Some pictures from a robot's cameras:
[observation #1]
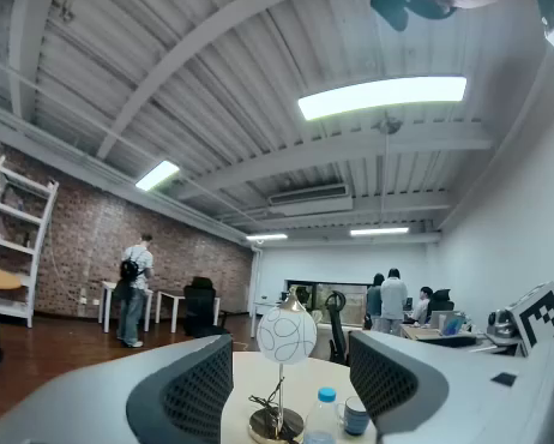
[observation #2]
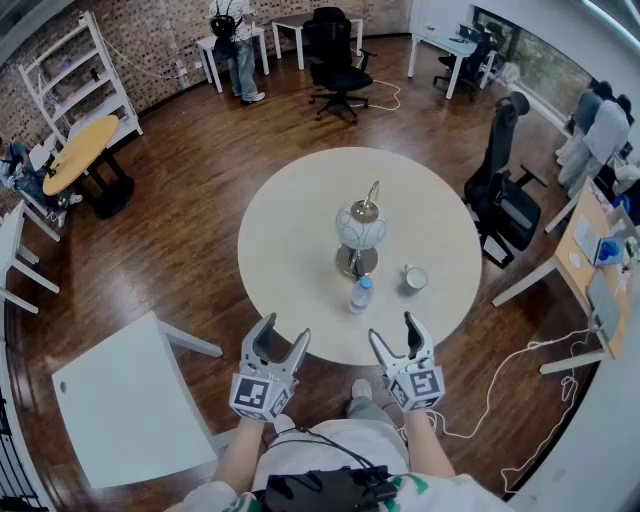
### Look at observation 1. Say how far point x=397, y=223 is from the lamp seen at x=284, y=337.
roughly 561 cm

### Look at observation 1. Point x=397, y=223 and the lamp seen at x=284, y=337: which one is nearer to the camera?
the lamp seen at x=284, y=337

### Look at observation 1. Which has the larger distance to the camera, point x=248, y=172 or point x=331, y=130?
point x=248, y=172

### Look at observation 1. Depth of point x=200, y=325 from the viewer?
roughly 232 cm

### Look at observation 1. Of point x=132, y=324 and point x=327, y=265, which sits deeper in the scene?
point x=327, y=265

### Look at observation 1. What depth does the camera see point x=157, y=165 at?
roughly 219 cm

